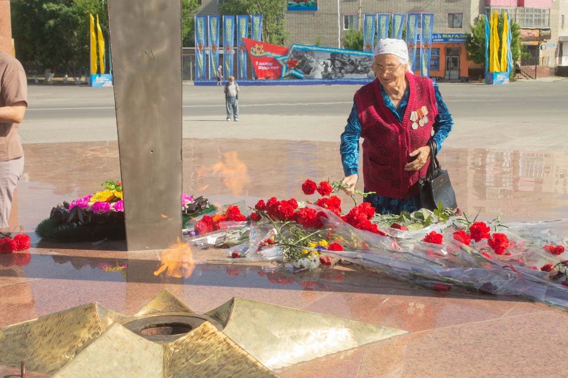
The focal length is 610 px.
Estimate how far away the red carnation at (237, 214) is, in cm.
455.9
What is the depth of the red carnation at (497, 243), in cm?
358.0
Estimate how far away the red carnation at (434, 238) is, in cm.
369.9
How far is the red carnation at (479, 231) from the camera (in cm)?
370.9
